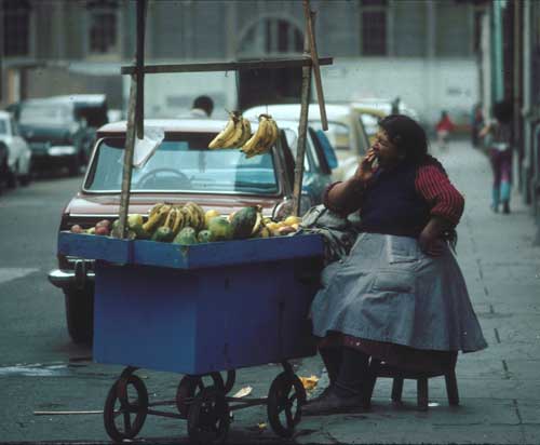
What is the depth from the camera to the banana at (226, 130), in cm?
1098.9
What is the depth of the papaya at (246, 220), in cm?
1010.5
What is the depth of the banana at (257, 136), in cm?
1105.7
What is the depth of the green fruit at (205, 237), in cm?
986.7
